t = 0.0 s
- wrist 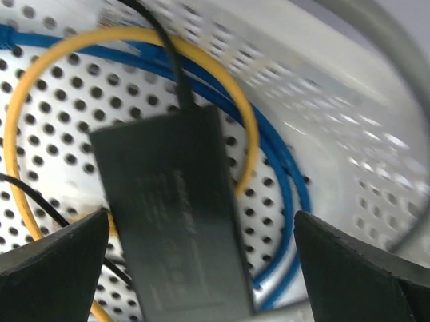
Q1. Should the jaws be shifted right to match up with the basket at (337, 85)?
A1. yes

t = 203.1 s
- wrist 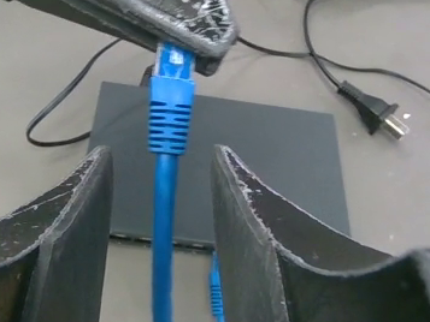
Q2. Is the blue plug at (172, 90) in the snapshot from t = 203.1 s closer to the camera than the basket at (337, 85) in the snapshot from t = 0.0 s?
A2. no

